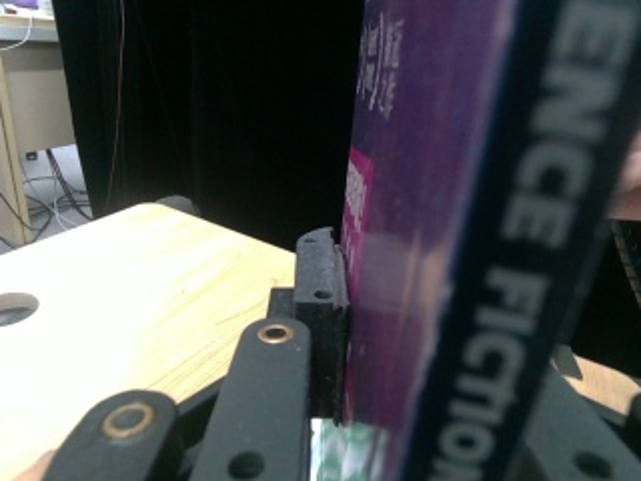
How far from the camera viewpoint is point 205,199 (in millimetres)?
1636

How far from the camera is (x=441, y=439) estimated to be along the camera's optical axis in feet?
0.15

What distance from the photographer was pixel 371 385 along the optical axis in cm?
6.6

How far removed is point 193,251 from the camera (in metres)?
0.49

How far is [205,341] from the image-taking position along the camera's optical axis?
364mm

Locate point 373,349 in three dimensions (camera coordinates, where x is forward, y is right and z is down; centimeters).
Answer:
(6.7, 0.8, 1.7)

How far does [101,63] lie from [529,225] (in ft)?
4.86

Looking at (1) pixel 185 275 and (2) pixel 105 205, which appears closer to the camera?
(1) pixel 185 275

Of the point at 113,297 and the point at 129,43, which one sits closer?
the point at 113,297

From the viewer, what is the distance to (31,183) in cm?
178.4

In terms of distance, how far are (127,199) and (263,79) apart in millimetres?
607

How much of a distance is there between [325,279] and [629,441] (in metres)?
0.06

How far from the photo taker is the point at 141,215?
1.801ft

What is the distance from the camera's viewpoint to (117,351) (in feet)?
1.11

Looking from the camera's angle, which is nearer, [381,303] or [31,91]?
[381,303]

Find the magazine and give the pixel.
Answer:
(445, 249)

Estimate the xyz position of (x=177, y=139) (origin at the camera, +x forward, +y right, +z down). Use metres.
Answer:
(1.544, -0.516, -0.364)

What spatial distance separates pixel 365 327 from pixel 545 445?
0.03 m
